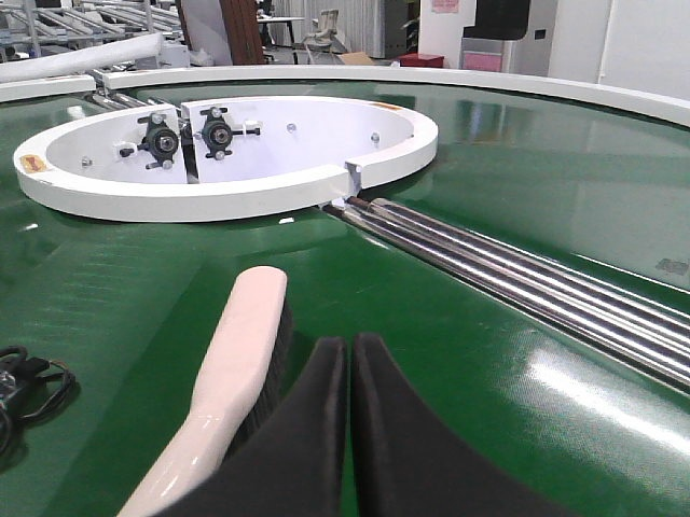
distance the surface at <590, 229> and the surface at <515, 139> 0.394 m or so.
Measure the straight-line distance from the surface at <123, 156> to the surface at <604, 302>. Close to 0.829 m.
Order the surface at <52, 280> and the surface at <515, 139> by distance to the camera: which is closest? The surface at <52, 280>, by the look of it.
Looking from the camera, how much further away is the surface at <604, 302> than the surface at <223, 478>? 0.382 m farther.
